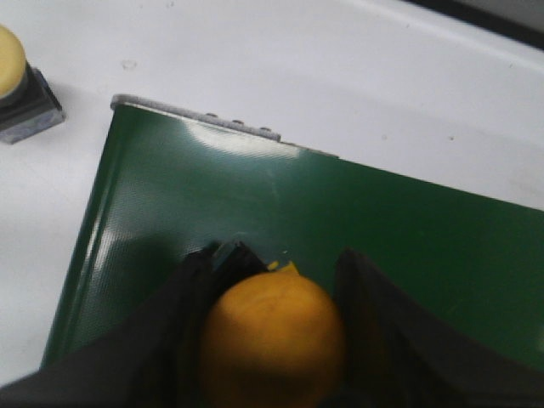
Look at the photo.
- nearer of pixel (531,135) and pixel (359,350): pixel (359,350)
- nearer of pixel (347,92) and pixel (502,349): pixel (502,349)
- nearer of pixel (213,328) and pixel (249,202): pixel (213,328)
